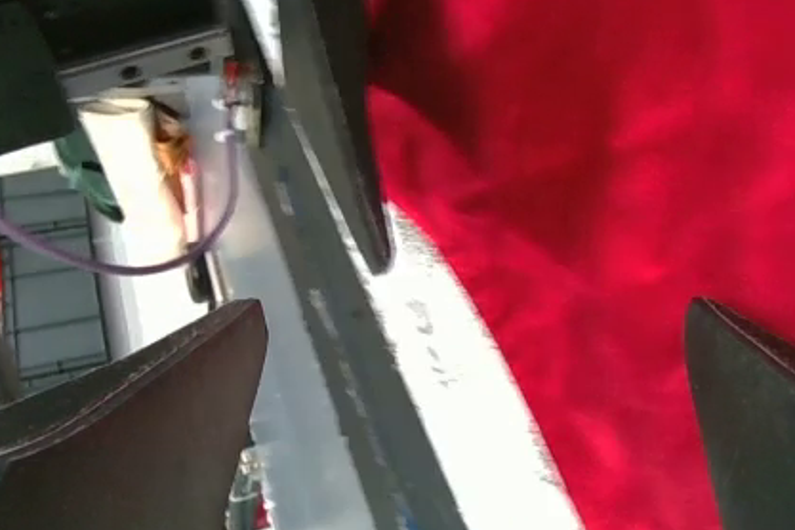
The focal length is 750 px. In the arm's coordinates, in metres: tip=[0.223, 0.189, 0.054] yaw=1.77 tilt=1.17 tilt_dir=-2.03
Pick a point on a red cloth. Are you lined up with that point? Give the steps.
Red cloth: at (734, 21)
Where the gripper would land if lowered straight down: (641, 281)
Offset right in the image: about 0.023 m
Offset up in the image: about 0.057 m
Image right, in the arm's axes = (cos(yaw), sin(yaw)) = (cos(1.77), sin(1.77)) = (-0.198, 0.980)
Image up, in the arm's axes = (-sin(yaw), cos(yaw)) = (-0.980, -0.198)
Move = offset right * image right + offset up * image up = 0.023 * (-0.198, 0.980) + 0.057 * (-0.980, -0.198) = (-0.060, 0.011) m
New position = tip + move = (0.223, 0.189) + (-0.060, 0.011) = (0.163, 0.200) m
Length of the move = sqrt((-0.060)^2 + 0.011^2) = 0.061 m
Lined up (within 0.02 m)? 0.061 >= 0.02, so no
